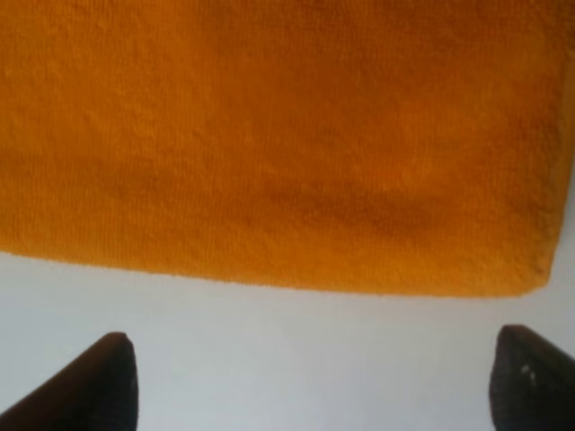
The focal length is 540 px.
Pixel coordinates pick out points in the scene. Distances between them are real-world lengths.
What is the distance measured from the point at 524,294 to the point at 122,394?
4.72 inches

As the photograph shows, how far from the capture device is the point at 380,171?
0.165 meters

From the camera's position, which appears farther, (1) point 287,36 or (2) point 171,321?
(2) point 171,321

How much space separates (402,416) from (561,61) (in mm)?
121

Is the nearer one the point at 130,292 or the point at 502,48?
the point at 502,48

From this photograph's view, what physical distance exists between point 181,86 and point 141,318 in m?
0.083

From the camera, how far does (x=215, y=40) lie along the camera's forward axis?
165 mm

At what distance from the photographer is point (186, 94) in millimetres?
169

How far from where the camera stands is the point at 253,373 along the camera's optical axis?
192 millimetres

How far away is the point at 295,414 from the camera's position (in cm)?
19.3

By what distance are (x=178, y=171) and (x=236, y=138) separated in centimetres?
2.2

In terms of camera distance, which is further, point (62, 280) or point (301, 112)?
point (62, 280)

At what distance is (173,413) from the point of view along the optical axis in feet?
0.661

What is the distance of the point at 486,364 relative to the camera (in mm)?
178

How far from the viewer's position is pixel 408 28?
6.12 inches

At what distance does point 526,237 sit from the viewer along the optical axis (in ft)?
0.515

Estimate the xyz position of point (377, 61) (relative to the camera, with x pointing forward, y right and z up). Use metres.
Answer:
(0.159, 0.026, 0.044)

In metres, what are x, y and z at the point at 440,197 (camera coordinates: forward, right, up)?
(0.162, 0.045, 0.005)

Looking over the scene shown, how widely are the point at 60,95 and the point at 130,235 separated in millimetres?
50

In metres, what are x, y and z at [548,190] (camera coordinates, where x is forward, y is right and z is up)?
(0.155, 0.073, 0.006)

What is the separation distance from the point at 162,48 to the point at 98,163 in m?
0.043
